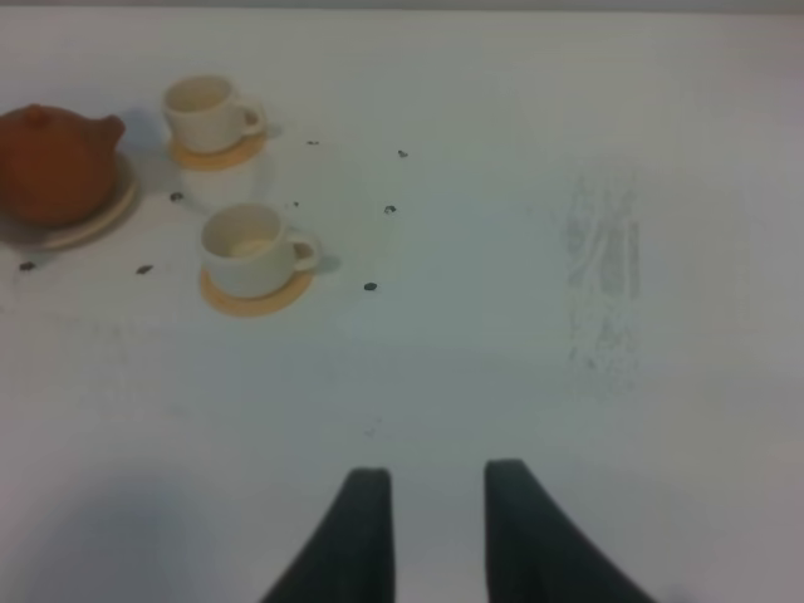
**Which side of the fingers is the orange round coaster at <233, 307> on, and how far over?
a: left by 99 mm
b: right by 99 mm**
a

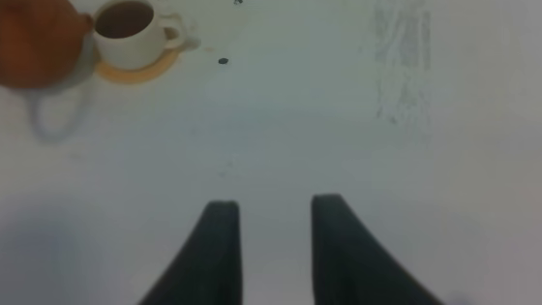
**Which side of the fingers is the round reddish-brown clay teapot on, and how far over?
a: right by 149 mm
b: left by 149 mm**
b

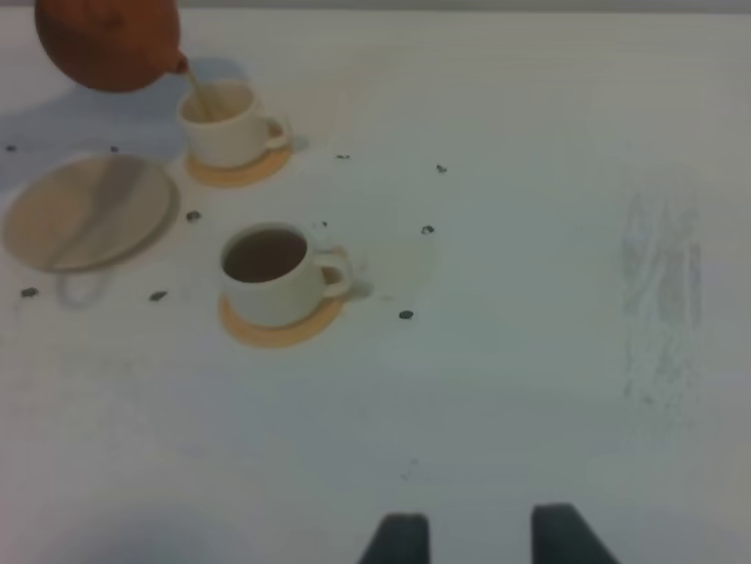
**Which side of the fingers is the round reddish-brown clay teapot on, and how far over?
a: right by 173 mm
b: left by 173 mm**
b

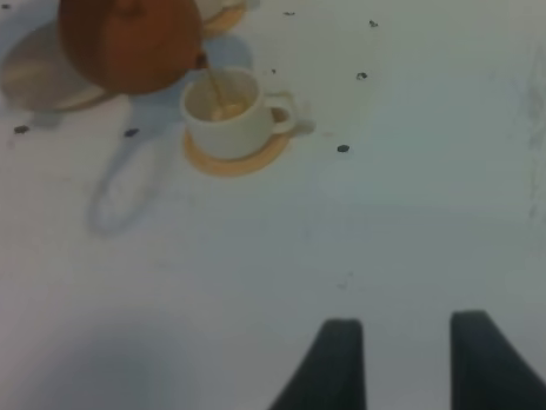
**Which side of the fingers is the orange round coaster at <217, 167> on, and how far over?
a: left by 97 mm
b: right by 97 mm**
a

